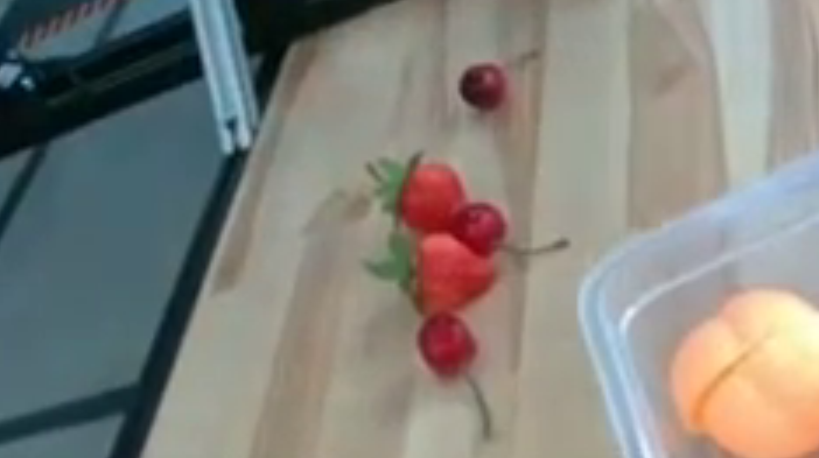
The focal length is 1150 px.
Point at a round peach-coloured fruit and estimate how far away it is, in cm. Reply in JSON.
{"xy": [768, 368], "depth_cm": 32.8}
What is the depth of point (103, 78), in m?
0.814
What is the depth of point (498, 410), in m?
0.435
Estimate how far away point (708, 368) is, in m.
0.338
